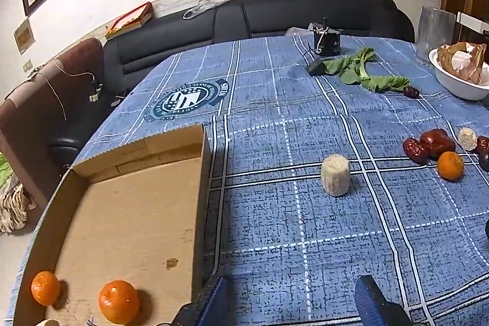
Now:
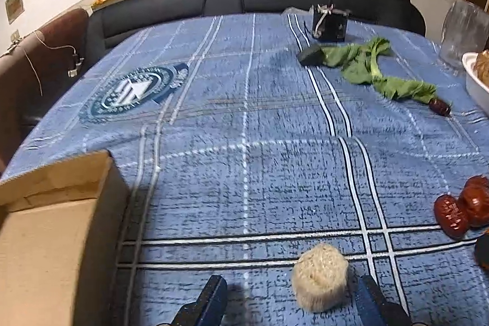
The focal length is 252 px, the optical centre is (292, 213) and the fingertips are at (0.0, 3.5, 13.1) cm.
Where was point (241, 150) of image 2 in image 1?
[282, 125]
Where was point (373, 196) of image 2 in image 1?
[363, 143]
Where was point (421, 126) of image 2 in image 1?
[394, 104]
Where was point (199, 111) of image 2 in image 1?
[246, 108]
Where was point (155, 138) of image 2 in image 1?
[224, 122]
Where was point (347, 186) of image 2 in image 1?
[347, 139]
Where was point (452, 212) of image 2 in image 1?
[413, 146]
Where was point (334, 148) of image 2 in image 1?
[337, 120]
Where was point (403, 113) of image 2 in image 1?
[381, 98]
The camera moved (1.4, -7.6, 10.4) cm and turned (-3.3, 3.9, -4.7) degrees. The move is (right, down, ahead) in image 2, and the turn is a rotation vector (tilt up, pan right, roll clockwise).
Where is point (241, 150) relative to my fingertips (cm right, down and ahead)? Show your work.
Match in image 1: (282, 125)
Lens distortion: too large to triangulate
Depth ≈ 16.7 cm
Right of the camera ≈ -3.5 cm
Down from the camera ≈ -4.3 cm
Offset = (right, down, depth) - fingertips = (-3.5, -4.3, 16.7) - (0.0, 3.5, 13.1) = (-3.5, -7.8, 3.6) cm
Is that point where the fingertips would close? no
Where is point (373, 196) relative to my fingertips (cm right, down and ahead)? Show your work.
Match in image 1: (363, 143)
Lens distortion: too large to triangulate
Depth ≈ 16.4 cm
Right of the camera ≈ 5.5 cm
Down from the camera ≈ -1.1 cm
Offset = (right, down, depth) - fingertips = (5.5, -1.1, 16.4) - (0.0, 3.5, 13.1) = (5.5, -4.6, 3.3) cm
Is that point where the fingertips would close? no
